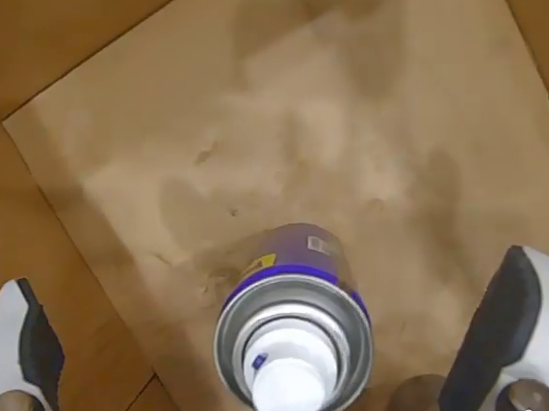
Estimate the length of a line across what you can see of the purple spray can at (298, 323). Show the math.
Real size ≈ 4.2 cm
Opposite edges: (215, 361), (361, 296)
Size in the image = √((361 − 215)² + (361 − 296)²) = 160 px
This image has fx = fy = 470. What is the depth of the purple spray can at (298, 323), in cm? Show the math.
Distance = focal length × real size ÷ size in the image = 470 × 4.2 ÷ 160 = 12.3 cm
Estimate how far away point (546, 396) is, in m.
0.071
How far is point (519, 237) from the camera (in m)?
0.206
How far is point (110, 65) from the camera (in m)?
0.211
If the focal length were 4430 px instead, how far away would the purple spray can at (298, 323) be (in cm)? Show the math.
Distance = focal length × real size ÷ size in the image = 4430 × 4.2 ÷ 160 = 116.3 cm
